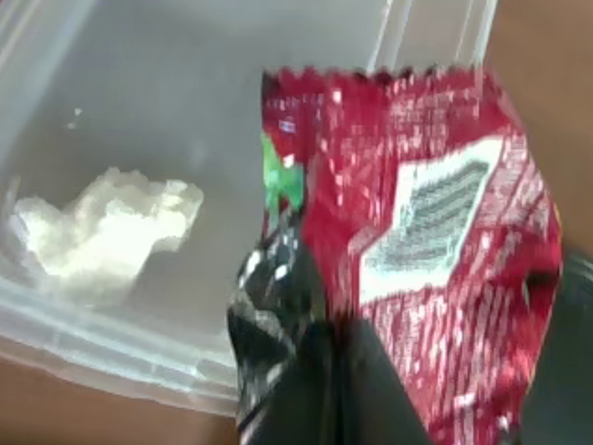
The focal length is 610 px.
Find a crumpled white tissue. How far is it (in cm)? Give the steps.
Pixel: (101, 225)
Edges: (32, 263), (200, 206)
Span in pixels = sqrt((200 - 32)^2 + (263 - 206)^2) = 177 px
True span: about 8.1 cm
Distance from the camera = focal length * true span / span in pixels = 610 * 8.1 / 177 = 27.9 cm
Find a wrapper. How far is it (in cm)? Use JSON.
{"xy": [429, 236], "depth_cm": 10.6}
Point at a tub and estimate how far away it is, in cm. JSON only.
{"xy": [214, 2], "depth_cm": 35.3}
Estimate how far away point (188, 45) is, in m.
0.34
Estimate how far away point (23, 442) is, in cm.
26.5
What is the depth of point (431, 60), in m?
0.39
